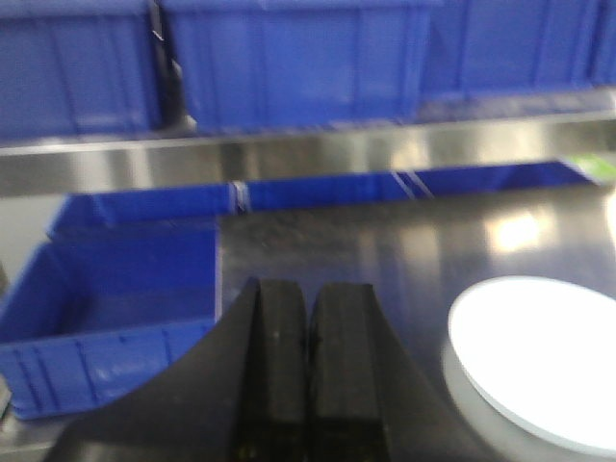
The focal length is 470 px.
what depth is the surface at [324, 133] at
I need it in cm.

59.3 cm.

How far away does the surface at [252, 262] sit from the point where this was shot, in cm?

54.0 cm.

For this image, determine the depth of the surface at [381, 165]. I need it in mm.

614 mm.

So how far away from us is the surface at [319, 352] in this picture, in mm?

90 mm.

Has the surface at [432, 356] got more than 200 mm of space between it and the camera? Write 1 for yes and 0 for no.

1

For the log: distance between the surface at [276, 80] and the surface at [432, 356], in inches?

14.5 in.

